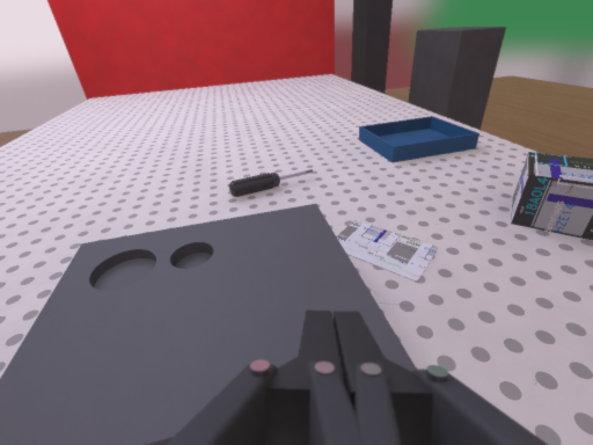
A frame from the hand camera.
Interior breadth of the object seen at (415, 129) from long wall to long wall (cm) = 11.0
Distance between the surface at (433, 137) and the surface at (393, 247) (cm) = 32.8
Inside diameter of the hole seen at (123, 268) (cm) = 4.1
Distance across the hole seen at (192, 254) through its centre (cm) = 3.0
